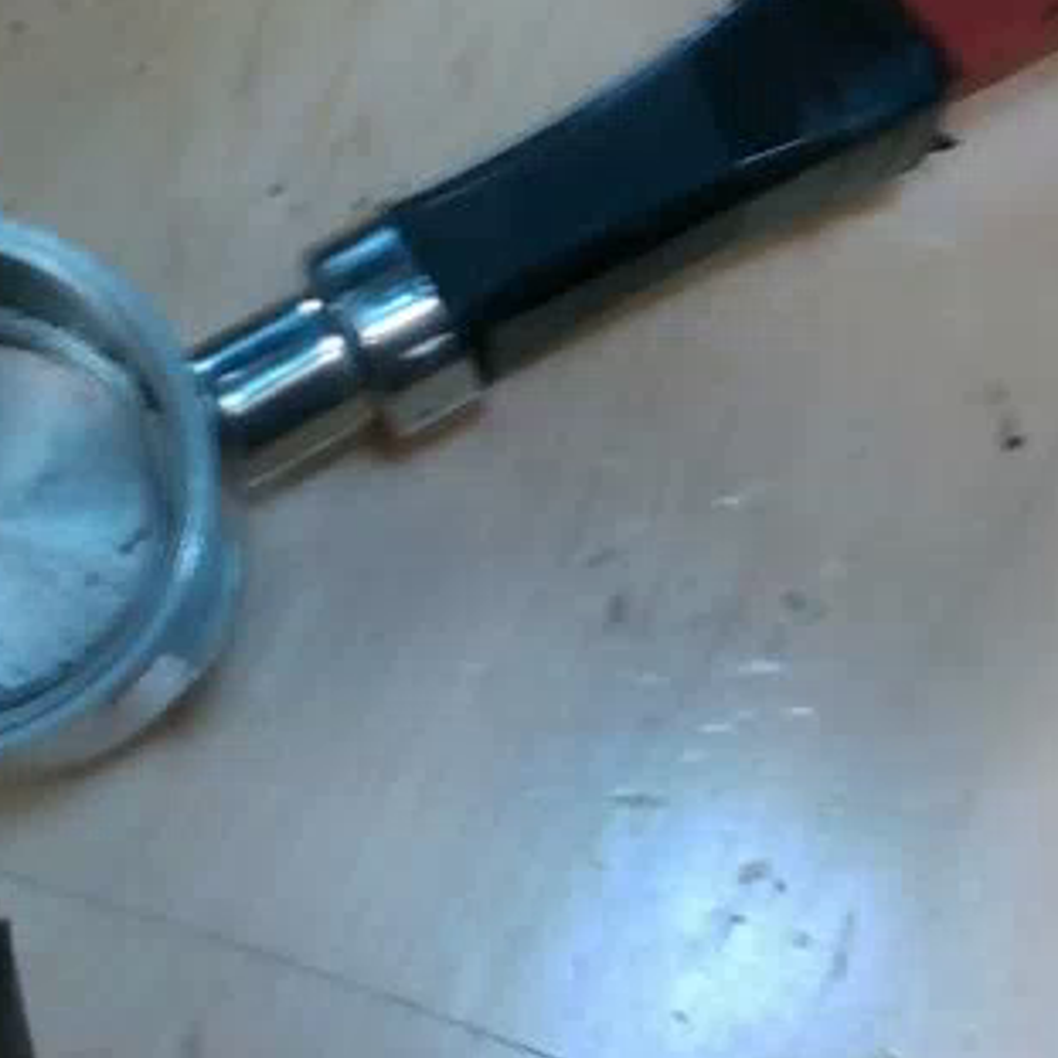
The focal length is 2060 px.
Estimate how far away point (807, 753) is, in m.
0.253
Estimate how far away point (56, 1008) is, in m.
0.237
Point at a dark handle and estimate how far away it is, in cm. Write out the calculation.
Pixel: (804, 93)
Edge pixels: (451, 309), (913, 21)
Span in pixels = sqrt((913 - 451)^2 + (309 - 21)^2) = 544 px
True span: about 6.8 cm
Distance = focal length * true span / span in pixels = 2060 * 6.8 / 544 = 25.8 cm
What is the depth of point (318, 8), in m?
0.277
